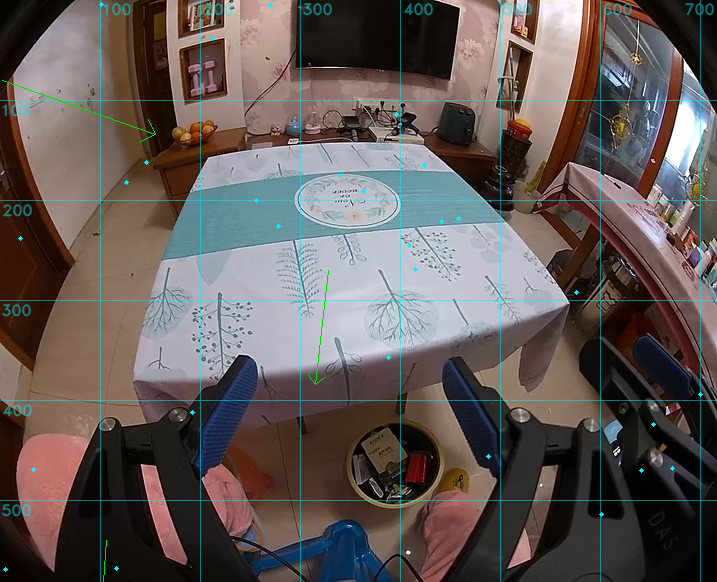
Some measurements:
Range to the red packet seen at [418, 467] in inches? Roughly 24.4 inches.
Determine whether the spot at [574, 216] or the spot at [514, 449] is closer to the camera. The spot at [514, 449] is the nearer one.
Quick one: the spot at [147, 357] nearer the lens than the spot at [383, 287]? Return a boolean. true
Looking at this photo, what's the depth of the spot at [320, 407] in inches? I'd estimate 15.3 inches.
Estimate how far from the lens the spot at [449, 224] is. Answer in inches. Maybe 20.1 inches.
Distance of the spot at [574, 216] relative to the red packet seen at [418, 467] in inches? 92.1 inches
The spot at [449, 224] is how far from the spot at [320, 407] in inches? About 15.9 inches, straight-line.
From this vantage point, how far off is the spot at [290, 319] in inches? The camera is 13.4 inches from the spot at [290, 319].
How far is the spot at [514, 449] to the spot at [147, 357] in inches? It's about 14.7 inches.
